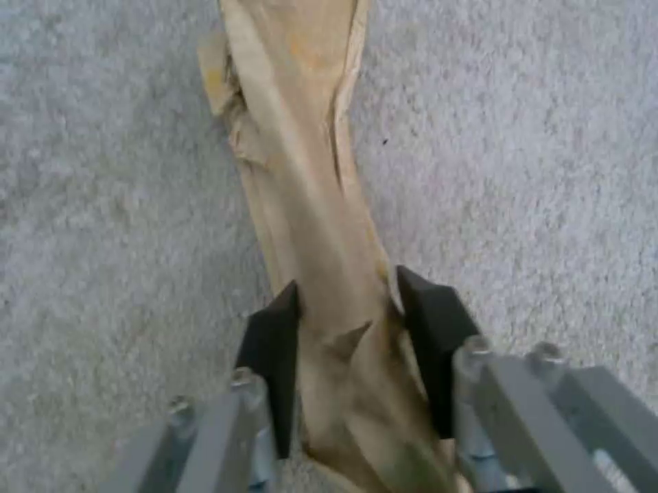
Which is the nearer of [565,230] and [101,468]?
[101,468]

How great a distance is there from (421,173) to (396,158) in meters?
0.01

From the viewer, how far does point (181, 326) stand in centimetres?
13.2

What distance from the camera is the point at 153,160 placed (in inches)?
5.25

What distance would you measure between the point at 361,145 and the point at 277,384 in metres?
0.10

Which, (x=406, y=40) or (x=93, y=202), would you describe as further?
(x=406, y=40)

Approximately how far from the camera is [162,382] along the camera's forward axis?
0.423ft

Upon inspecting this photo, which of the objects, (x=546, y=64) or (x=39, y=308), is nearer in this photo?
(x=39, y=308)

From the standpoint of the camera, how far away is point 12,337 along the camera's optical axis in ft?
0.39

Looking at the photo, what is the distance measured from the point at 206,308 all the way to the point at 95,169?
0.06 metres

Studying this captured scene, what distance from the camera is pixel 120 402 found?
0.12 metres

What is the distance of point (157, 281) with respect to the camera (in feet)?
0.43

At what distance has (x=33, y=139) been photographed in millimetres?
123

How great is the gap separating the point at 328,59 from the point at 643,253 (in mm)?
213

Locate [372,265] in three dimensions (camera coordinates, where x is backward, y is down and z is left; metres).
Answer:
(-0.128, 0.005, -0.017)

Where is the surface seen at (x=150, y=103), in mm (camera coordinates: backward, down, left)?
(-134, -43, 72)

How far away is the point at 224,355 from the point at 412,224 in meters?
0.10

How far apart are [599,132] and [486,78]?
0.08m

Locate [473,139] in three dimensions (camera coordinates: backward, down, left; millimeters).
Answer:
(-176, -42, -76)

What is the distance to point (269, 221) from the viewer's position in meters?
0.14

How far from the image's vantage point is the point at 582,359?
0.611ft
